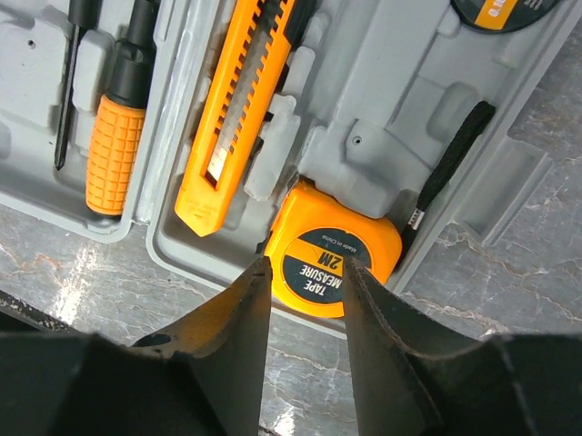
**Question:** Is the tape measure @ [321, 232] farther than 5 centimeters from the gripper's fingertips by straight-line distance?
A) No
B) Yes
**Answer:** A

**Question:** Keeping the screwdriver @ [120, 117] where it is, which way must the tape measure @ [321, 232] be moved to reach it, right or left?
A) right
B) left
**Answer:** B

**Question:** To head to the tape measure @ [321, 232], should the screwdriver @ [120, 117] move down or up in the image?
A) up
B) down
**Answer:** B

